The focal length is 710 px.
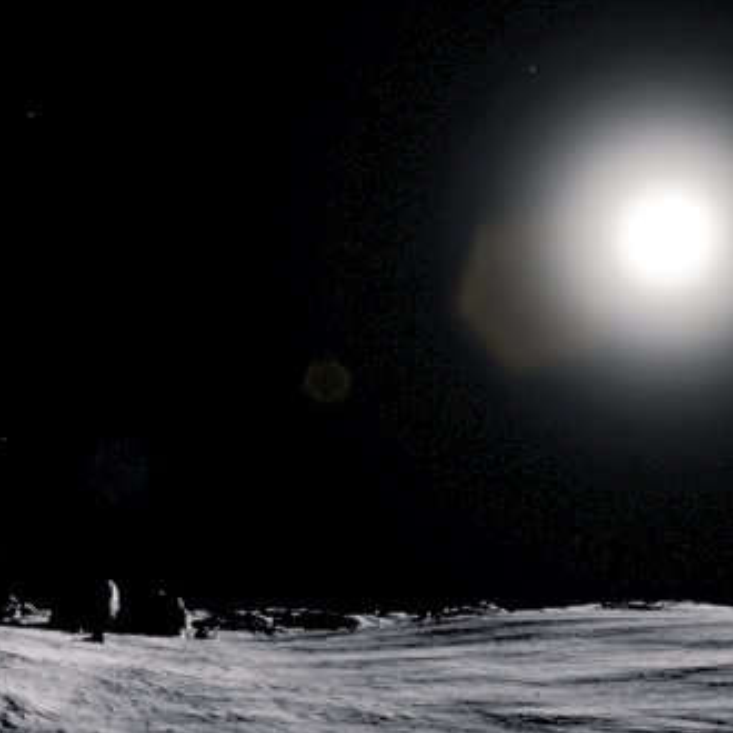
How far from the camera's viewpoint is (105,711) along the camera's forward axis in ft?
93.1

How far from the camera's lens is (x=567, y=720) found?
88.7ft

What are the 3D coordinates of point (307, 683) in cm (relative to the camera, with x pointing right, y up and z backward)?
(-382, -1946, -4160)

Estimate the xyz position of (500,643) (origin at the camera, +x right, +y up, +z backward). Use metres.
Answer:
(13.15, -29.45, -75.60)

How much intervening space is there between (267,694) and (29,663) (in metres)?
17.2

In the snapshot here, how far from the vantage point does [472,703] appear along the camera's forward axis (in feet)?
103

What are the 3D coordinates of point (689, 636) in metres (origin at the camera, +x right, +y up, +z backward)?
(26.62, -23.73, -65.13)

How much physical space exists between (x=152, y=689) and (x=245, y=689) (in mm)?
5131

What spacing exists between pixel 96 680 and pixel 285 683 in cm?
1132

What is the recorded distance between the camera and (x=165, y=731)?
973 inches

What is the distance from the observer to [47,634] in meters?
70.3

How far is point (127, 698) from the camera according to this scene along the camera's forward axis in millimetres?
31902

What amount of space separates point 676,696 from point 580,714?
6.47m

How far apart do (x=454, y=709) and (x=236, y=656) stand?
49.7 metres

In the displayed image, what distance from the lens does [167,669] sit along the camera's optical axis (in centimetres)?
4790

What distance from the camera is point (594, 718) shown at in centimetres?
2749

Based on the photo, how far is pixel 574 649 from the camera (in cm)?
6169
